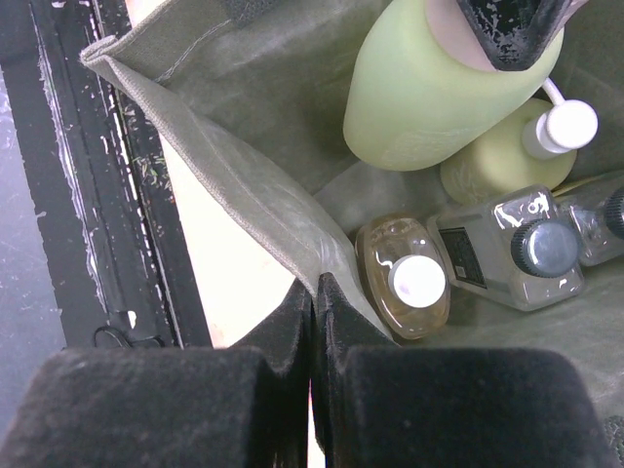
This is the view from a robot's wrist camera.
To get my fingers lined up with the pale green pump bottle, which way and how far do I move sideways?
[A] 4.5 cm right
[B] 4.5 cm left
A
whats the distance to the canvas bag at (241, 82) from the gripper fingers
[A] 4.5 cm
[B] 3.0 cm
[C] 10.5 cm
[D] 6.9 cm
C
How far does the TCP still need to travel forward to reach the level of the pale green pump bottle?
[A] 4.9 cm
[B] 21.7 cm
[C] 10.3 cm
A
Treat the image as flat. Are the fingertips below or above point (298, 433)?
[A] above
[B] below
A
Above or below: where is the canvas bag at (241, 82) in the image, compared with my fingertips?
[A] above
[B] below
A
